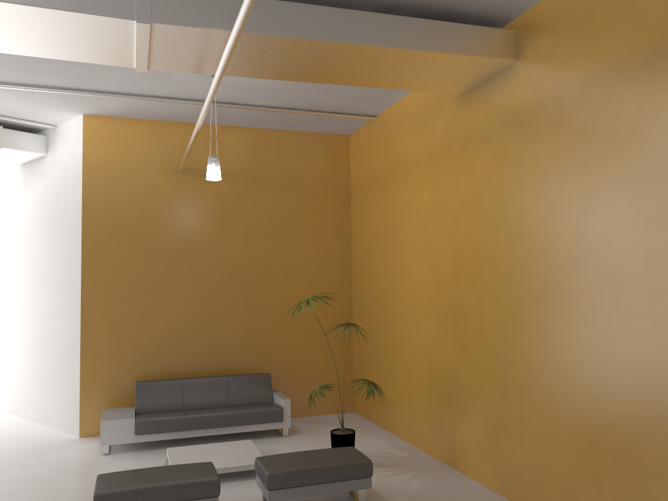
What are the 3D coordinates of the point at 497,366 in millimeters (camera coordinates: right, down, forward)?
(1591, 1134, 5632)

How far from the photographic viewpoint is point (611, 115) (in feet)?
14.1

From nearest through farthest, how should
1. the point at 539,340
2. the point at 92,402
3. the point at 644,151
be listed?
the point at 644,151
the point at 539,340
the point at 92,402

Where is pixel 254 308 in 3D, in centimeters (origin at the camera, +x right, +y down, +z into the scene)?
(-122, 88, 883)

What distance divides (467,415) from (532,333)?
1.46 m

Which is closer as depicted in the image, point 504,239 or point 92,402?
point 504,239

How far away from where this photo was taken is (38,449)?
7.37m

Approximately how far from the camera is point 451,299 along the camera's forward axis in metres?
6.46

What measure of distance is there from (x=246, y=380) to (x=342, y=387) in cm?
168

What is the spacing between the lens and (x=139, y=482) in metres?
4.84

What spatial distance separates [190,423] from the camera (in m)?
7.37

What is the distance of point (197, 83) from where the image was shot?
701 centimetres

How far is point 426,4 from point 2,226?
8.37 meters

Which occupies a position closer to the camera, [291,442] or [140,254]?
[291,442]

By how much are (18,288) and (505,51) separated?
828 cm

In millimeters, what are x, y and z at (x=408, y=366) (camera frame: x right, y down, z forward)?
(955, 1501, 7459)

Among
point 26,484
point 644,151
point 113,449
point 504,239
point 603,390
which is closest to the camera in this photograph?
point 644,151

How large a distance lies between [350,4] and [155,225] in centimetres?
468

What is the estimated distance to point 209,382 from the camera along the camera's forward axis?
8.16 meters

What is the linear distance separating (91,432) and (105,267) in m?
2.28

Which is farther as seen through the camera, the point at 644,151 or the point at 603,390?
the point at 603,390

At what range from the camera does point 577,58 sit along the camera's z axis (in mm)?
4637

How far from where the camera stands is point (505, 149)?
5.52 metres
